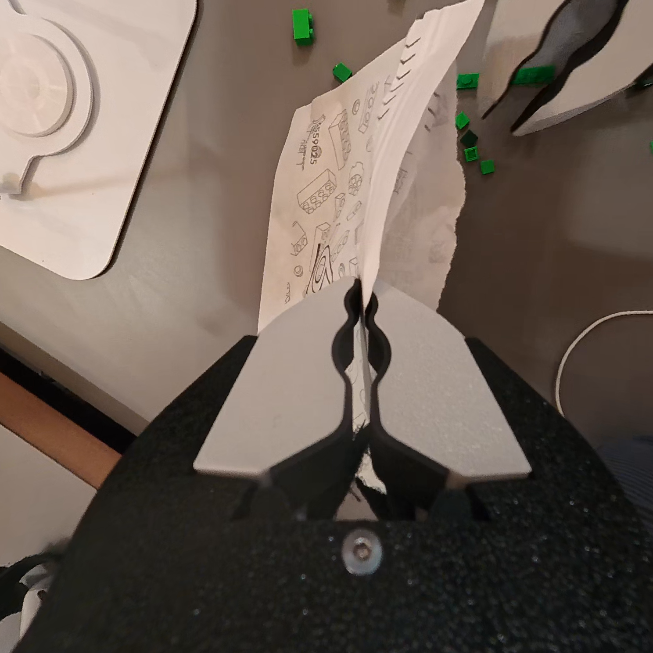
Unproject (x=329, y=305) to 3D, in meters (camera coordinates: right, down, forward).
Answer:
(0.002, -0.007, 0.109)

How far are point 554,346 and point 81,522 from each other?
0.262m

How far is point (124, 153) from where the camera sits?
25.1cm

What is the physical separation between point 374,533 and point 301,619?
0.014 metres

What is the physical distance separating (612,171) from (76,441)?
1.343 ft

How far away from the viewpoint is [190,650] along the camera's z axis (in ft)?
0.148

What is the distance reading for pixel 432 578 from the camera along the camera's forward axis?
0.048 meters

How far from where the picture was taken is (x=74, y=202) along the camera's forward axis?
26.6 centimetres

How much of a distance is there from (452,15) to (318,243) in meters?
0.110

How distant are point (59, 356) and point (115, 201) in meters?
0.133

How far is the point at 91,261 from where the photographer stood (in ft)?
0.900

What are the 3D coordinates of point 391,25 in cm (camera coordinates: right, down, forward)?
(4.2, -18.8, 20.5)

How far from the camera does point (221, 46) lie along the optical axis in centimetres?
22.6

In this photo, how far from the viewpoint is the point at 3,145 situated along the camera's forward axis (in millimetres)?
261

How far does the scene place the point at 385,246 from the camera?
13.0 cm

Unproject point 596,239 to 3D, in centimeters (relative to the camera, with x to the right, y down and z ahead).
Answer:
(17.8, -5.8, 21.1)

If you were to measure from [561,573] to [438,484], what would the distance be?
0.071 ft

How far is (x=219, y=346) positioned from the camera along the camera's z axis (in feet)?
0.906
